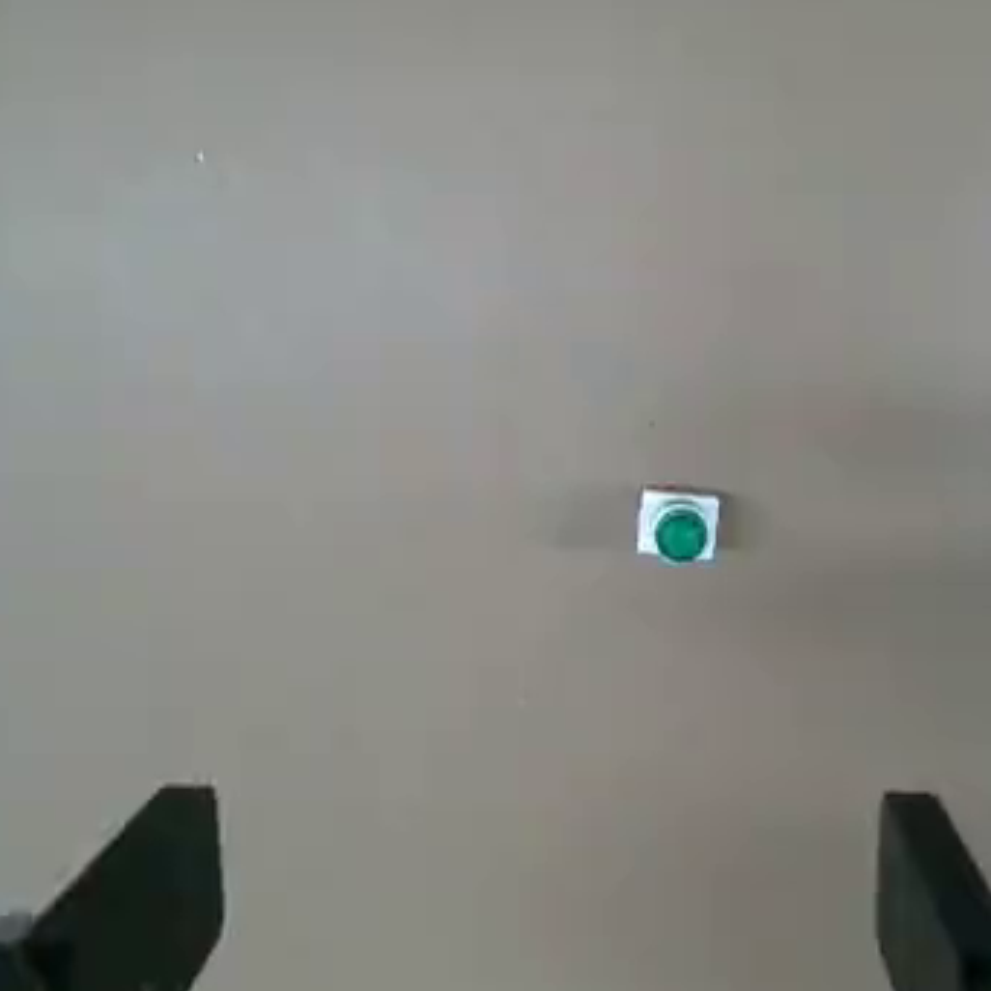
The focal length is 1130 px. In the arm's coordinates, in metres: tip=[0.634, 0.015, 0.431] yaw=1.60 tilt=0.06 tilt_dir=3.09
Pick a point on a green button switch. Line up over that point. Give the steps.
Green button switch: at (679, 531)
Going straight down, the gripper lands at: (611, 488)
Error right in the picture ~ 0.034 m
Error up in the picture ~ -0.015 m
Picture right, in the arm's axes = (cos(yaw), sin(yaw)) = (cos(1.60), sin(1.60)) = (-0.029, 1.000)
Picture up, in the arm's axes = (-sin(yaw), cos(yaw)) = (-1.000, -0.029)
Move = error right * picture right + error up * picture up = 0.034 * (-0.029, 1.000) + (-0.015) * (-1.000, -0.029) = (0.014, 0.034) m
Target = tip + move = (0.634, 0.015) + (0.014, 0.034) = (0.648, 0.049) m
Length of the move = sqrt(0.014**2 + 0.034**2) = 0.037 m
Lined up to begin with (within 0.02 m)? 0.037 >= 0.02, so no
